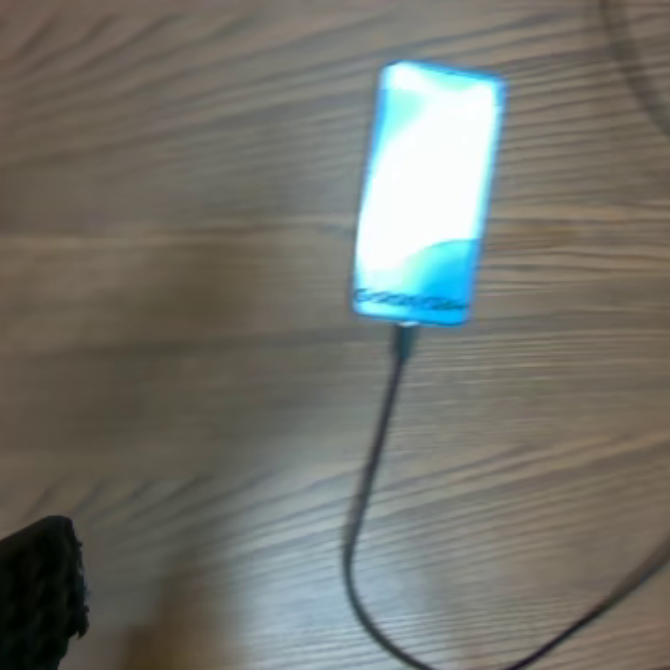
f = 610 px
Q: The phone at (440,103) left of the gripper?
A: no
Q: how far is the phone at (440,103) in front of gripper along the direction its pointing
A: Roughly 0.325 m.
